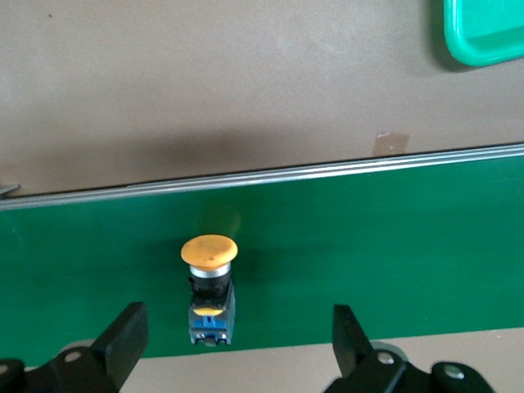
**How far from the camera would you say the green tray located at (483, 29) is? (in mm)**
Roughly 252 mm.

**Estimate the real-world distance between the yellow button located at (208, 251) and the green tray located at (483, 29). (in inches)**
About 10.9 in apart.

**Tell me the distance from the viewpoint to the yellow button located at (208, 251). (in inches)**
8.7 in from the camera.

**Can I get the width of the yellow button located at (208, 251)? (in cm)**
Around 3.9 cm across.

